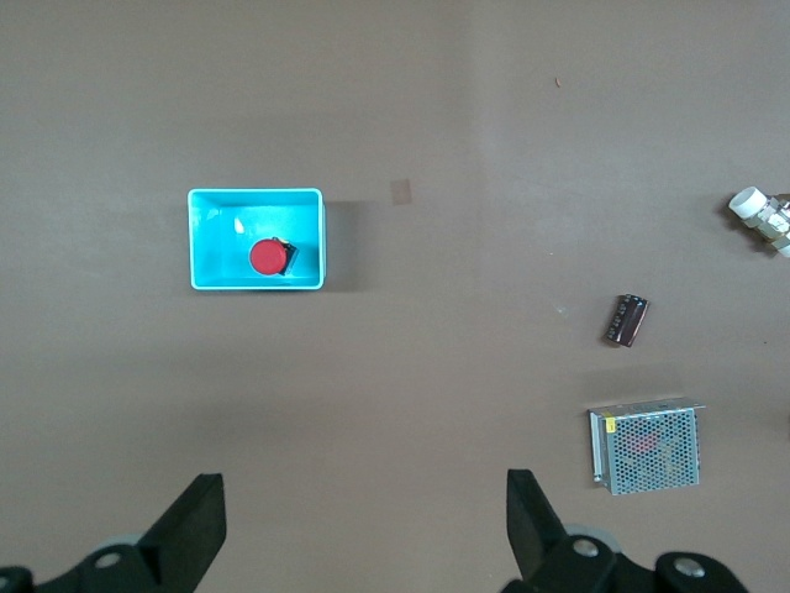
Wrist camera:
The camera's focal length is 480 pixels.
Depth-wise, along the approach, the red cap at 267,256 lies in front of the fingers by 35.9 centimeters.
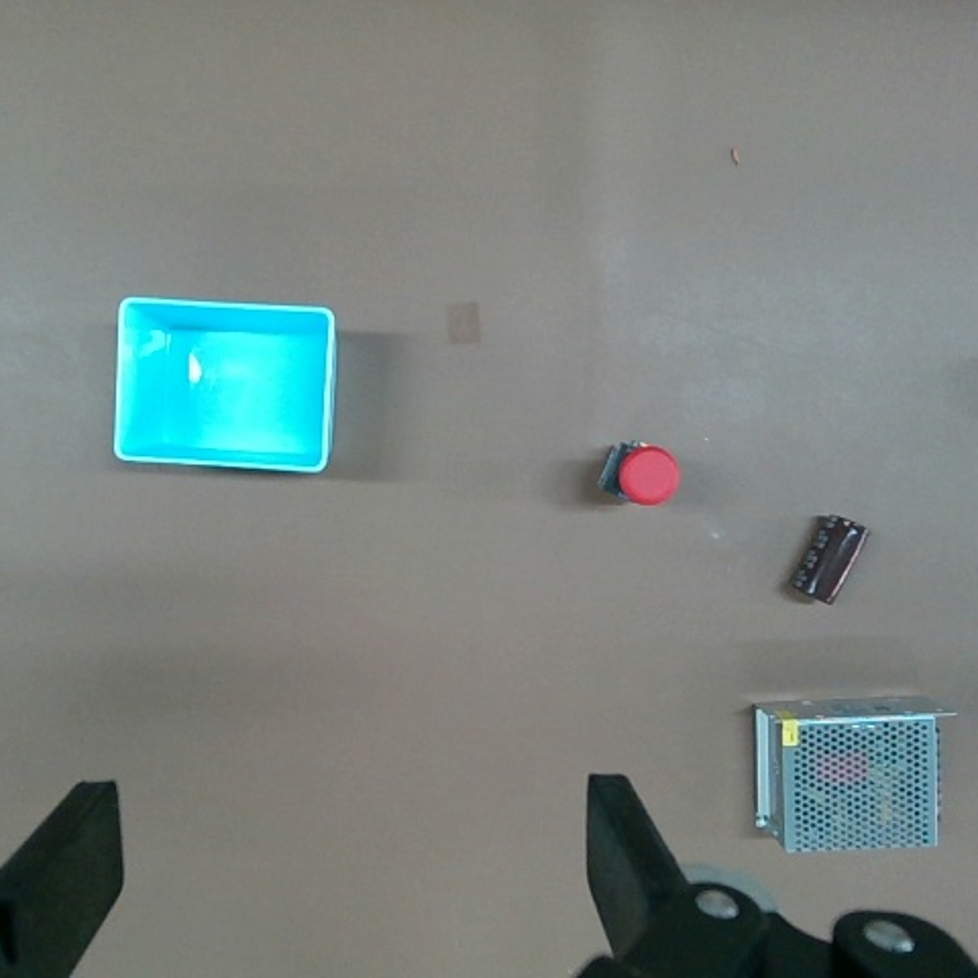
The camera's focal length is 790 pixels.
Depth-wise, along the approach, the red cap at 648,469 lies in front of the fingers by 35.4 centimeters.
